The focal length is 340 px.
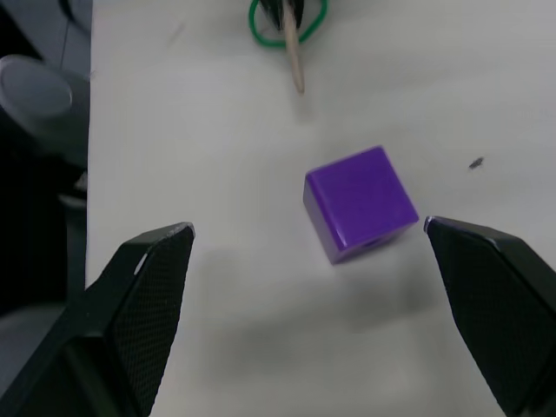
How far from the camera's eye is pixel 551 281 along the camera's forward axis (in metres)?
0.063

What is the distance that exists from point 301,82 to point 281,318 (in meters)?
0.092

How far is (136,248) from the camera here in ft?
0.237

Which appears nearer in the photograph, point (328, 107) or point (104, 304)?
point (104, 304)

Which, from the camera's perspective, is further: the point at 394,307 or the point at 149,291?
the point at 394,307

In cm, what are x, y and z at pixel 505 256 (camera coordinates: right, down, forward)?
(4.6, 1.0, 6.8)

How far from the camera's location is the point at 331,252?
0.115 m

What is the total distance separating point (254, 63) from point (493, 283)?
0.436ft

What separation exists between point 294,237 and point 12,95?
1.094 feet

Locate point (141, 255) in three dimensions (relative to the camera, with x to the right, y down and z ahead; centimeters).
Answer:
(-2.8, 1.0, 7.0)

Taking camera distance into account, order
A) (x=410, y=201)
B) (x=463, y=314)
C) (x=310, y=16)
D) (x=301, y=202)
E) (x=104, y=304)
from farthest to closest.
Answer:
(x=310, y=16)
(x=301, y=202)
(x=410, y=201)
(x=463, y=314)
(x=104, y=304)

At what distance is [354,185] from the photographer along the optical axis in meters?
0.109

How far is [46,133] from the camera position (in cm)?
31.5

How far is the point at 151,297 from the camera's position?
0.230 feet

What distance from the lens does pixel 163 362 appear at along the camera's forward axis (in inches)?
2.99

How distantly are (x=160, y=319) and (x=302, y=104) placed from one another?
108 millimetres

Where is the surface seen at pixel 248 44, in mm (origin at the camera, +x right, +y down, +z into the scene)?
(-14, -78, 163)

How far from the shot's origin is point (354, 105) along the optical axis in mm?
148

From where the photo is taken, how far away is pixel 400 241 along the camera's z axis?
0.125 metres

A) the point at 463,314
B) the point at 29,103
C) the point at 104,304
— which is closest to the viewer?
the point at 104,304

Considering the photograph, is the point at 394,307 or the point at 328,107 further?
the point at 328,107

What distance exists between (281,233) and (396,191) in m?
0.045

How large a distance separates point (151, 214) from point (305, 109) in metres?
0.078
